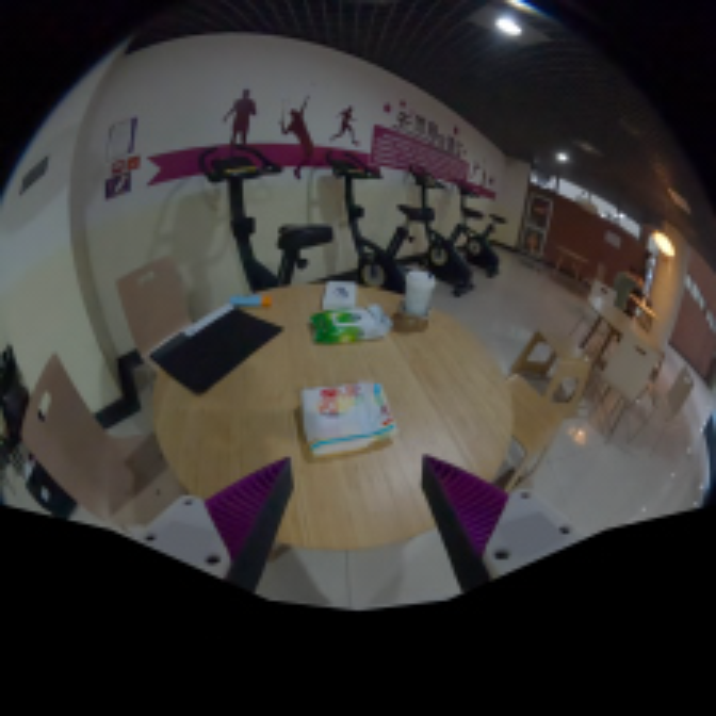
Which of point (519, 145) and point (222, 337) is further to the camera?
point (519, 145)

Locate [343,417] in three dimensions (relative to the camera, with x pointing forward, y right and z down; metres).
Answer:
(0.494, -0.026, 0.108)

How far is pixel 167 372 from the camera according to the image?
57.0 cm

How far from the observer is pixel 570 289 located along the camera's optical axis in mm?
4473

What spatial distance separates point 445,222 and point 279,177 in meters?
3.145

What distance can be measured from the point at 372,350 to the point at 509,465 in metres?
1.203

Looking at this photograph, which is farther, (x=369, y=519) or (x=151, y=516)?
(x=151, y=516)

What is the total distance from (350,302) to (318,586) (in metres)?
1.099

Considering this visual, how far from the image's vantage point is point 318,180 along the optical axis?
2191 millimetres

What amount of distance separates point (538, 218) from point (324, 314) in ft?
24.639

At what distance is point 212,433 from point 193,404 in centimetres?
9.8

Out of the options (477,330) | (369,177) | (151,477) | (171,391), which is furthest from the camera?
(477,330)

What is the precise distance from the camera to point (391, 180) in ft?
9.261

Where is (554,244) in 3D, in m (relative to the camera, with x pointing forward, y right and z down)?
(5.382, 5.019, -2.876)

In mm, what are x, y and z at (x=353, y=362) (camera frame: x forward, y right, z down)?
(678, -12, 14)

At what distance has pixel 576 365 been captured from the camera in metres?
1.439

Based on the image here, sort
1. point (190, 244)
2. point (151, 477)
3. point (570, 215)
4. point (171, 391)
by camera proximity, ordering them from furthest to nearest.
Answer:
point (570, 215) > point (190, 244) > point (151, 477) > point (171, 391)

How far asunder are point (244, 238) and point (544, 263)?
7231 millimetres

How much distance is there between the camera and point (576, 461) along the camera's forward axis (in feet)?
4.334

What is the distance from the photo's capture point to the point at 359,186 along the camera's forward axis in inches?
101.13

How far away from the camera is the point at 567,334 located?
2812mm

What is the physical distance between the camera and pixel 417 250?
3.784 meters
